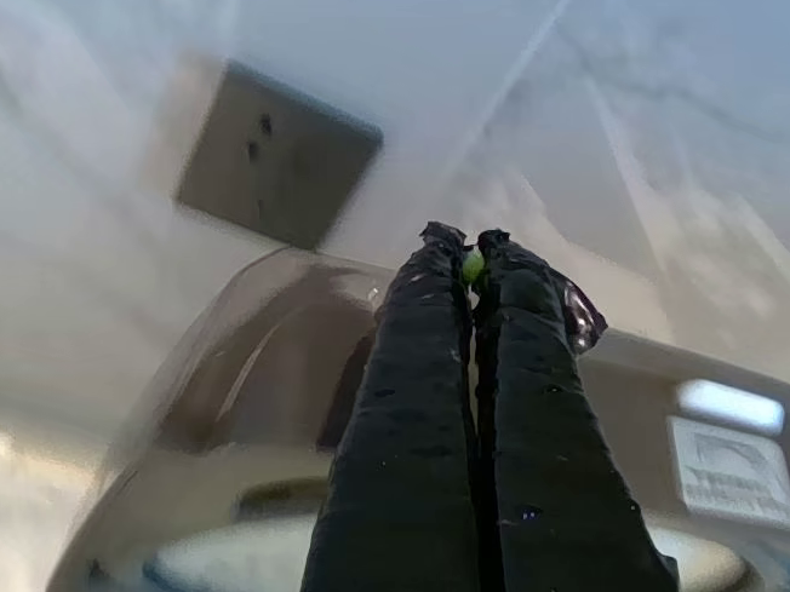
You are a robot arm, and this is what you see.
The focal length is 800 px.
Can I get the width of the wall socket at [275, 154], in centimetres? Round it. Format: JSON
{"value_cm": 9}
